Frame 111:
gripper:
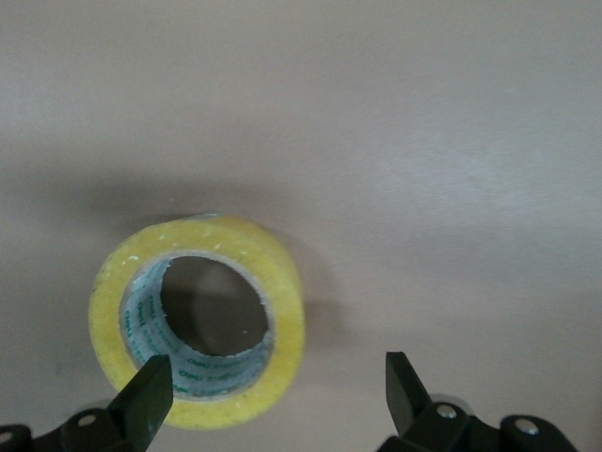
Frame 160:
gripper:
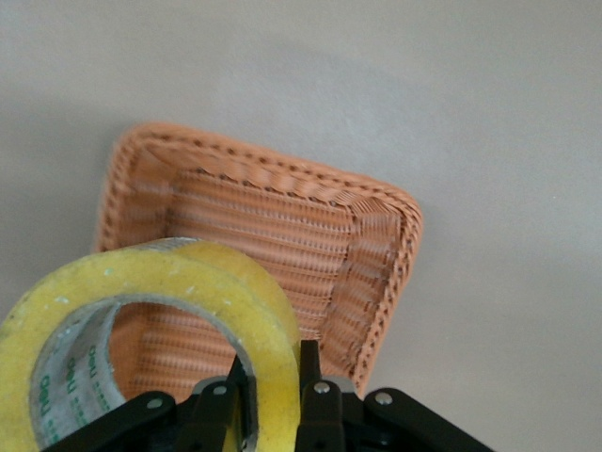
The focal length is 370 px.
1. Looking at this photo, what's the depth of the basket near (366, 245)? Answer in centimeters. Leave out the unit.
33.7
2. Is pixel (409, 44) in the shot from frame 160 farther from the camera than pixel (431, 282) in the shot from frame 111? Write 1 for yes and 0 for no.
1
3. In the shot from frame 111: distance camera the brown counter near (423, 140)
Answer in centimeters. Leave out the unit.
21.6
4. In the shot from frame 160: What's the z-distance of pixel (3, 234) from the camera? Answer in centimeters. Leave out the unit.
31.5
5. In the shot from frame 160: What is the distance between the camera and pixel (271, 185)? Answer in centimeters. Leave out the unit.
32.3
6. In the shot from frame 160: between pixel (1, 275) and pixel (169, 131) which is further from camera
pixel (1, 275)
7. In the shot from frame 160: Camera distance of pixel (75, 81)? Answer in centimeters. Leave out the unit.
29.4
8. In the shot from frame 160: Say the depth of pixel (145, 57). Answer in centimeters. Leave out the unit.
29.6
